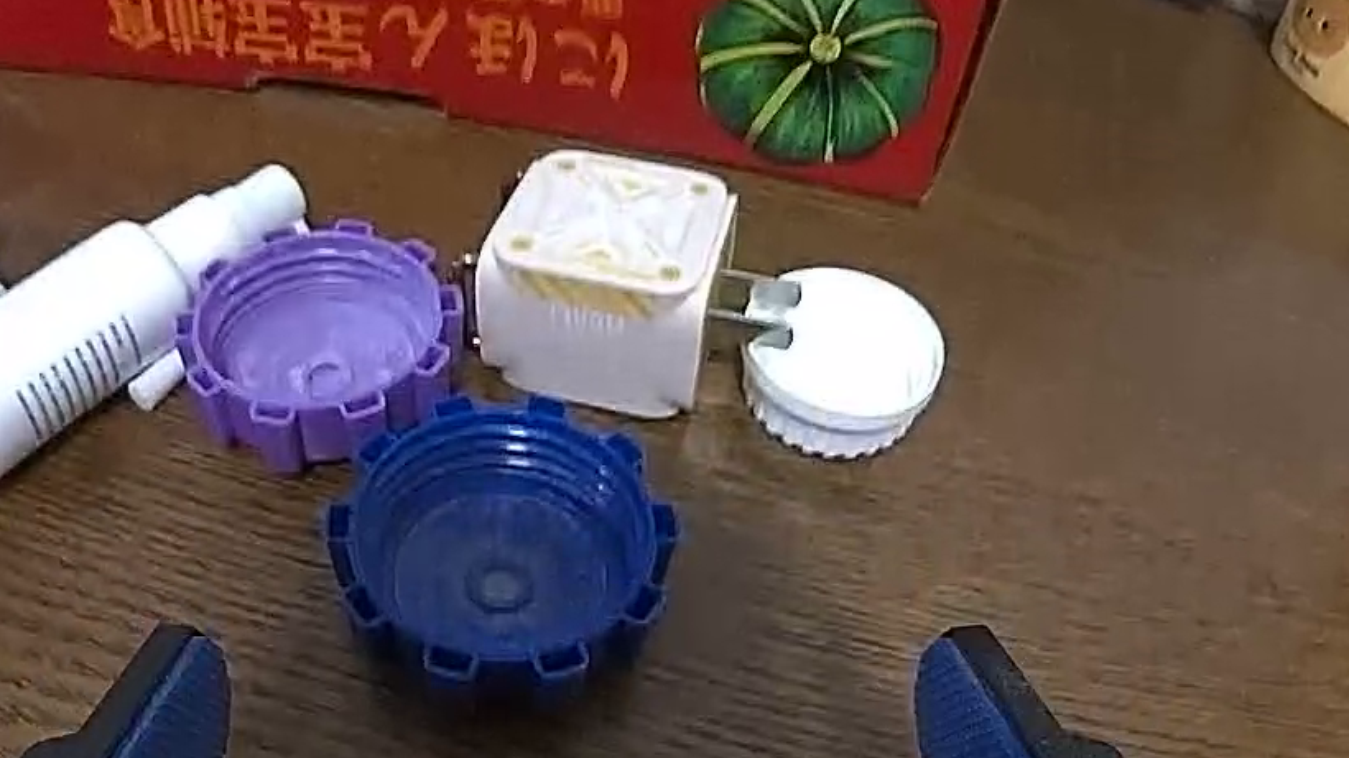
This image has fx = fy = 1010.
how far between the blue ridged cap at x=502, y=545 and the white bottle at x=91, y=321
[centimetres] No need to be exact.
9
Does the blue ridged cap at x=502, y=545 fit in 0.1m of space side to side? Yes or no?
Yes
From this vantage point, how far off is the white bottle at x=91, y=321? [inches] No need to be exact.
7
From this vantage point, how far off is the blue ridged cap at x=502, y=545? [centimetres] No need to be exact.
16
